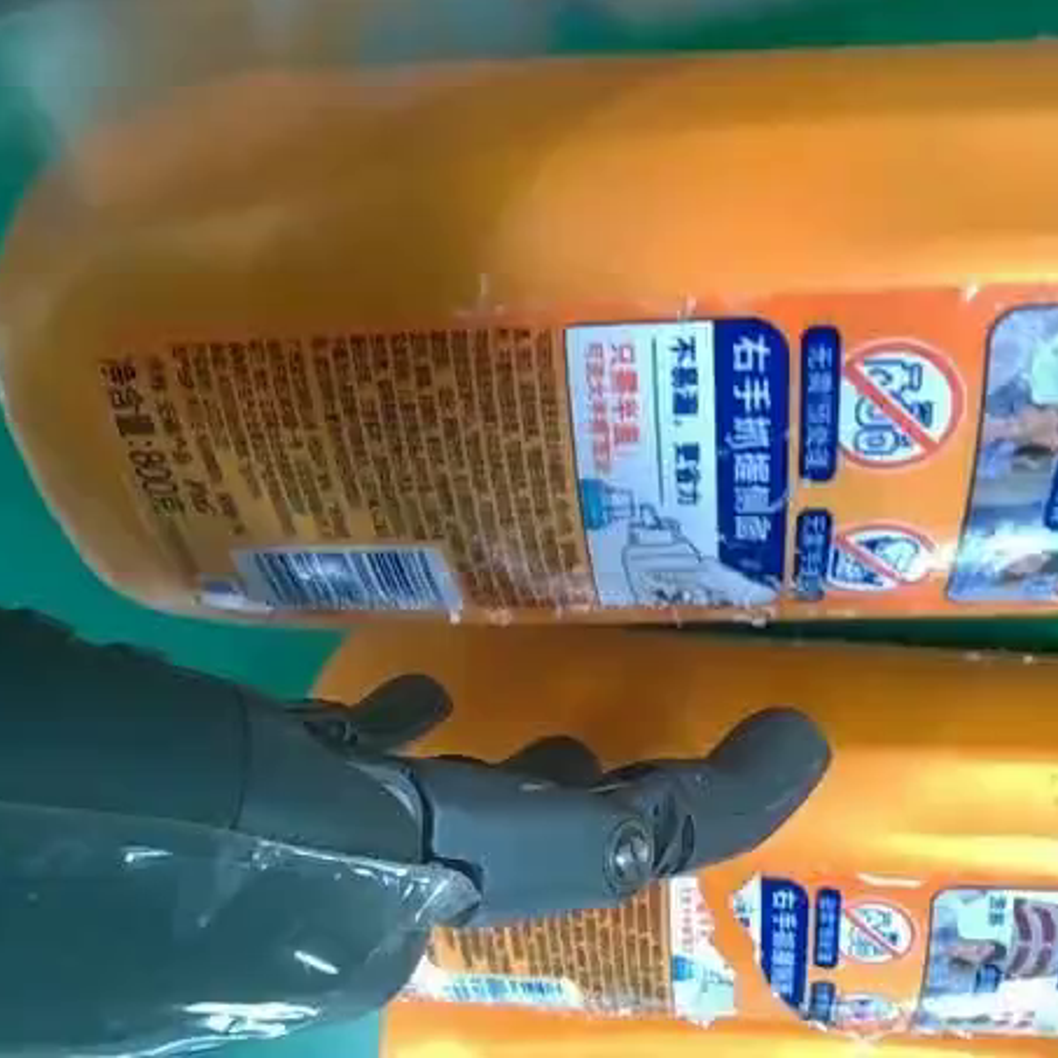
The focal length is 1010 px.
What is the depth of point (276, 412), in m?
0.126
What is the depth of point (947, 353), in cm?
11.1
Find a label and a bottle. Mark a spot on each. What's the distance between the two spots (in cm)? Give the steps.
Label: at (933, 449), depth ≈ 11.8 cm
Bottle: at (968, 328), depth ≈ 10.9 cm
Gap across the image ≈ 1.3 cm
Depth gap = 11.8 - 10.9 = 0.9 cm
Distance = sqrt(gap across the image^2 + depth gap^2) = sqrt(1.3^2 + 0.9^2) = 1.6 cm
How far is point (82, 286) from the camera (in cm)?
12.2
